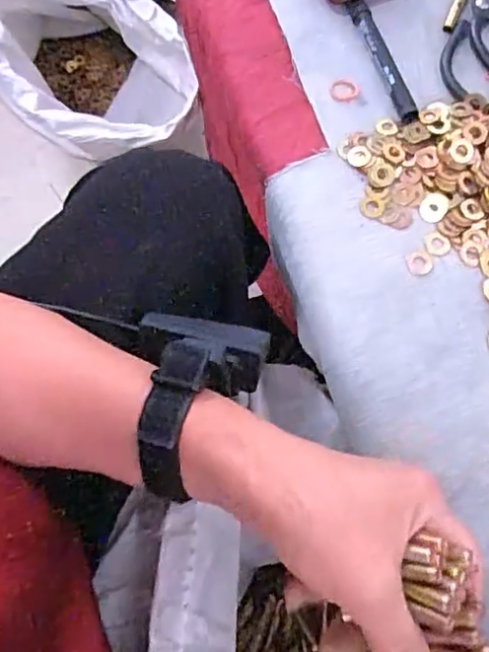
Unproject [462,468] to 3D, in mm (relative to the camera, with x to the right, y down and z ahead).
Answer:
(125, 77, 346)

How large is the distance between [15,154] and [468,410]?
79.1cm

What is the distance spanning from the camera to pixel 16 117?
904 millimetres

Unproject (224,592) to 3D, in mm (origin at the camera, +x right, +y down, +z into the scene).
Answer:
(-8, 154, 403)

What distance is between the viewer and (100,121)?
68.2cm

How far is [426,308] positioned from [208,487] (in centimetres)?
16.6

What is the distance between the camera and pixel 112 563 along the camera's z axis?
1.405ft

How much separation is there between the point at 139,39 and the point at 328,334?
1.682ft

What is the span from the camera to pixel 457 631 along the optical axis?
0.924 feet

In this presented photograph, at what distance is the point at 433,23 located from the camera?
0.42 m

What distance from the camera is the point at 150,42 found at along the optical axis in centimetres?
69.8

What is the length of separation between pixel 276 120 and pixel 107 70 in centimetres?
60.1

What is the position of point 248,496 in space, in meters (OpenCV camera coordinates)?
(0.004, 0.071, 0.284)

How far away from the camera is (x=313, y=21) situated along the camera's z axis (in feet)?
1.41

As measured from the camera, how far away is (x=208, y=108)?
0.50m

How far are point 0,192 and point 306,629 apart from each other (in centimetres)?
70.5

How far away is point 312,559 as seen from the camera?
27.0 cm
